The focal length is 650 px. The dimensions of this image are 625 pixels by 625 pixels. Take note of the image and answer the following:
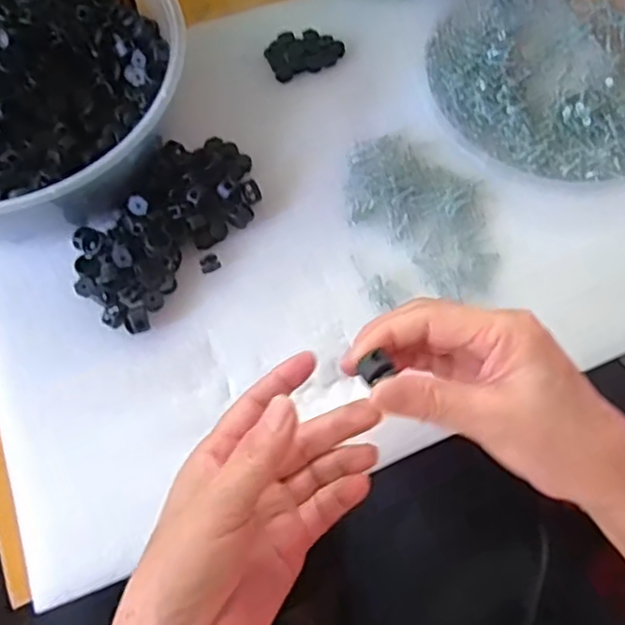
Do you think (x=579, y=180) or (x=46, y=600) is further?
(x=579, y=180)

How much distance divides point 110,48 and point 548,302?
371 mm

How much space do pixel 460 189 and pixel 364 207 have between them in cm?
7.5

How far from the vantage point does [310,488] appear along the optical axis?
0.36m

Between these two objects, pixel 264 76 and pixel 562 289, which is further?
pixel 264 76

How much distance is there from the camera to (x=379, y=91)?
52.1 cm

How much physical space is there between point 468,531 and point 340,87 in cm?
36.0

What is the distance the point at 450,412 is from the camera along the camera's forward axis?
306 mm

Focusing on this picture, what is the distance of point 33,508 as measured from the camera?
414 mm

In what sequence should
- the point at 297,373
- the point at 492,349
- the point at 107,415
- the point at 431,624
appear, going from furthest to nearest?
the point at 431,624, the point at 107,415, the point at 297,373, the point at 492,349

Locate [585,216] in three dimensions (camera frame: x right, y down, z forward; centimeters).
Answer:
(20.6, -7.2, 48.4)

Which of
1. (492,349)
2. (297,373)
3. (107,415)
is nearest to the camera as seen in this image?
(492,349)

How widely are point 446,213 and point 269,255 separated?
135 mm

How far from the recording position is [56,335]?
0.45 m

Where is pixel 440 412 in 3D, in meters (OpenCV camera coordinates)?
(0.059, 0.045, 0.306)

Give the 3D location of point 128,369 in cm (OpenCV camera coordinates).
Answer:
(-12.2, 3.7, 44.1)

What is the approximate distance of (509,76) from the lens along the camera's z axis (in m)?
0.52

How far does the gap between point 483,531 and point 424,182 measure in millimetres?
261

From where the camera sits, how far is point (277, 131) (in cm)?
51.2

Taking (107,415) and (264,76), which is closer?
(107,415)

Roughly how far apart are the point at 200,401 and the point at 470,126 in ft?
0.96

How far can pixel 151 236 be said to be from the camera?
45.0cm

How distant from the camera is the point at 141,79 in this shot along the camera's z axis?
46.8cm
